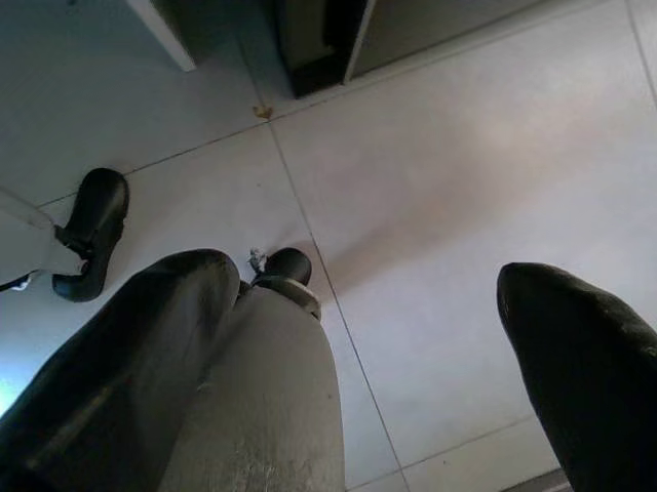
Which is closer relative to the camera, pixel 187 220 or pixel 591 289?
pixel 591 289

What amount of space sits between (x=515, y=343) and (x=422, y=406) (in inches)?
24.40

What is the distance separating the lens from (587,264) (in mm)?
650

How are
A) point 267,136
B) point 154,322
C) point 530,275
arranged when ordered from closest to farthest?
point 154,322, point 530,275, point 267,136

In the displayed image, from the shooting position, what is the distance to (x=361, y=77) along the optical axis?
23.54 inches

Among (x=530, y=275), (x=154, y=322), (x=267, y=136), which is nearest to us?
(x=154, y=322)

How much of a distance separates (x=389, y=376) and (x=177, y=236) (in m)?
0.39

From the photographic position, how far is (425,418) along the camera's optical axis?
660 millimetres

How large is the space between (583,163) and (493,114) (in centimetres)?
16.2

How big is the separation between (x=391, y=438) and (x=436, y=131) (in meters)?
0.48

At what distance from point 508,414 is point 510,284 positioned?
2.222ft

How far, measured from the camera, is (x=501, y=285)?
0.341 feet

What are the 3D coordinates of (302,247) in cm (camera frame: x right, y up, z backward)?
(-3.9, -0.9, -62.6)

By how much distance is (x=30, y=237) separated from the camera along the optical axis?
0.41 meters

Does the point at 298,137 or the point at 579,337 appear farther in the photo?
the point at 298,137

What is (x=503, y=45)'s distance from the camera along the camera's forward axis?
2.010 ft

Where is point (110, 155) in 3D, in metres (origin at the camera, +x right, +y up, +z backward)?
(-0.308, 0.122, -0.587)

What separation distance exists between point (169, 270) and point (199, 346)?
0.02 m

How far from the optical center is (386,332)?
0.64 metres

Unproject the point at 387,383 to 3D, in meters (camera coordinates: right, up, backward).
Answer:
(0.092, -0.224, -0.652)

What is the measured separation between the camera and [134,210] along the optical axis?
23.47 inches

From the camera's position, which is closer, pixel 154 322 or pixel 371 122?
pixel 154 322

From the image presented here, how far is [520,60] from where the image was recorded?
0.62 m
